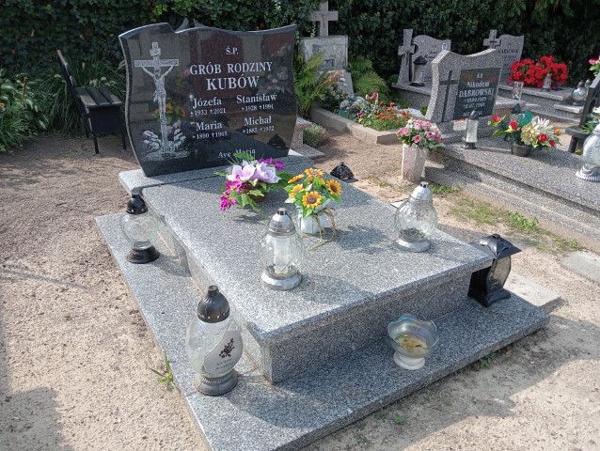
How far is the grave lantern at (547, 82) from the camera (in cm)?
653.6
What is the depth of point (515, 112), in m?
3.963
